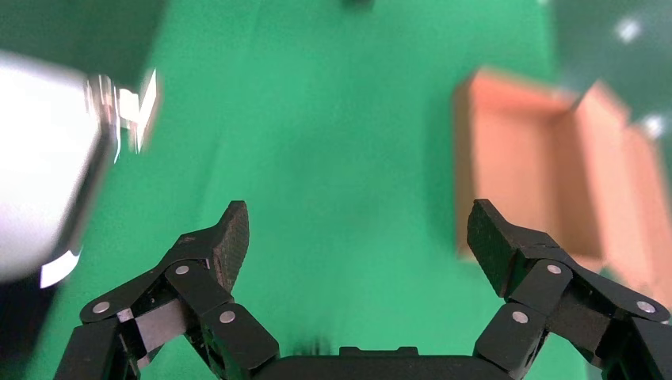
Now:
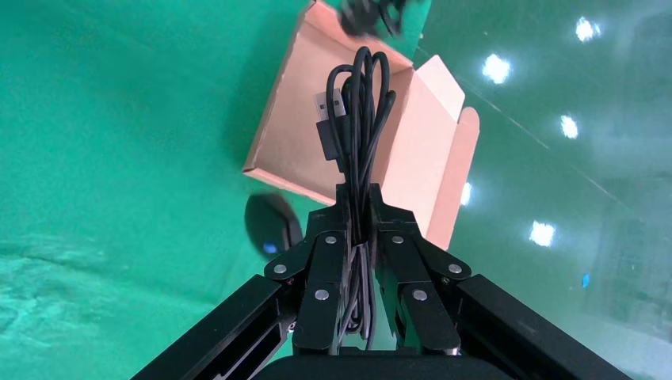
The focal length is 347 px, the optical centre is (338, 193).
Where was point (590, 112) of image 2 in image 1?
out of view
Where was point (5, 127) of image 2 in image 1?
[253, 252]
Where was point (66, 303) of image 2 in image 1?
out of view
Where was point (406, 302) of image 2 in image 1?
on the gripper
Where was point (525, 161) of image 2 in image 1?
out of view
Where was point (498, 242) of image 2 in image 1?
out of view
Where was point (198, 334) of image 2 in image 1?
on the gripper
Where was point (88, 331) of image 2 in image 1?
out of view
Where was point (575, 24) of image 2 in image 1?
out of view
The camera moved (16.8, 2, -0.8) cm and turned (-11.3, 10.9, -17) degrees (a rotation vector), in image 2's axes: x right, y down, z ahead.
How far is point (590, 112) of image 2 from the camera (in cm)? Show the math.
In image 1: out of view, so can't triangulate
Depth ≈ 81.9 cm
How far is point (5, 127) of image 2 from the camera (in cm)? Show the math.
In image 1: (253, 252)
Lens distortion: small
With the camera's turn undone = (253, 252) rotated by (11.3, -10.9, 17) degrees = (176, 146)
Parallax in x = 176 − 5 = 171 px
Pixels from centre = 176 − 338 = -162 px
Depth = (focal length × move right − pixels from centre × move ahead) / parallax = (347 × 16.8 − (-162) × (-0.8)) / 171 = (5829.6 − 129.6) / 171 = 5700 / 171 = 33.3 cm
